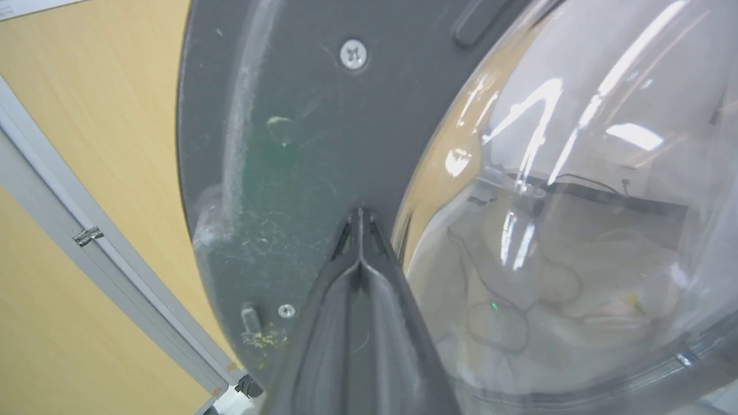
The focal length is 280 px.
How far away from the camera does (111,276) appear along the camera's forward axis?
0.411 meters

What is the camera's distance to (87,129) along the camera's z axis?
402 mm

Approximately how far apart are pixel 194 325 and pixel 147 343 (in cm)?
8.1

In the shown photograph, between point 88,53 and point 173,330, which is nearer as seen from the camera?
point 88,53

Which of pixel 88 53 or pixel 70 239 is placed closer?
pixel 88 53

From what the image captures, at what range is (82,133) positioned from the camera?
40.2 cm

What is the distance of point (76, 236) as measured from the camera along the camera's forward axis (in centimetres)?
42.9

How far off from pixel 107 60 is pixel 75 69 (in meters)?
0.053

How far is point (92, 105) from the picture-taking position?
1.295ft

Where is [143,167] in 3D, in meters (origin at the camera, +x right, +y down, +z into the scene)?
(-0.359, -0.064, 0.434)

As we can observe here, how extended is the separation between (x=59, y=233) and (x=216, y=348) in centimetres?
32.1

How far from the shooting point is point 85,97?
1.284 ft

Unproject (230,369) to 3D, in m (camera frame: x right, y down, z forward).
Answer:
(-0.265, 0.309, 0.535)

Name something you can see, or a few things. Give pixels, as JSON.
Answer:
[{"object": "cross-head screw", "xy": [353, 54]}, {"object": "washing machine door", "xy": [271, 145]}]

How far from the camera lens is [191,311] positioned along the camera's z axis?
45.2 centimetres

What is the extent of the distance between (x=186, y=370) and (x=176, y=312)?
0.137 metres

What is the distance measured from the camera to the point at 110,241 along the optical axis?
1.324 ft
